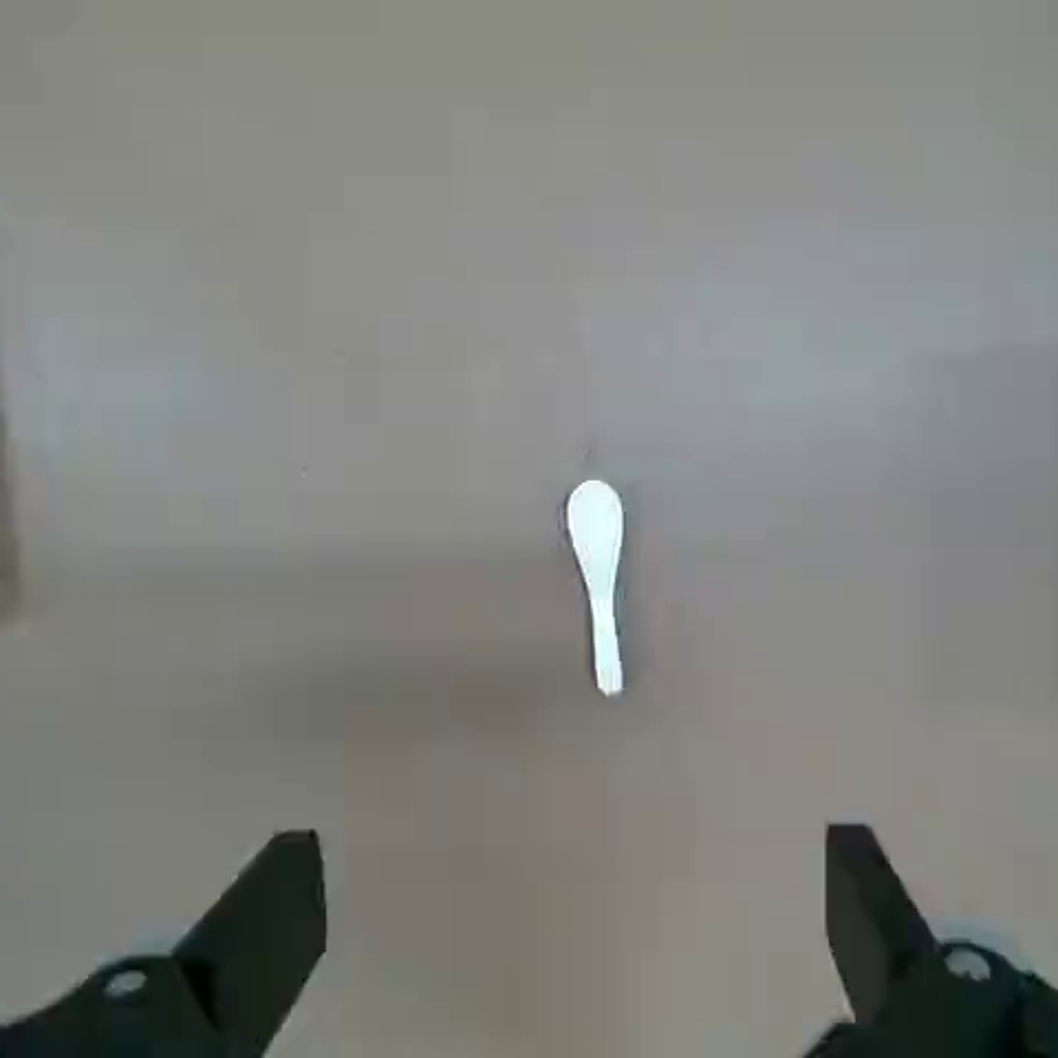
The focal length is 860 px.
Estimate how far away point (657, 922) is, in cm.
60.9
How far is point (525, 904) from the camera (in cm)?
60.9
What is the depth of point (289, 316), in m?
0.568
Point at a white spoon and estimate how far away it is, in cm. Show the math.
Position in the image: (594, 505)
Edge pixels: (595, 481), (595, 655)
Apparent size = 655 - 481 = 174 px
Actual size: about 12.0 cm
Distance from the camera = focal length * actual size / apparent size = 860 * 12.0 / 174 = 59.3 cm
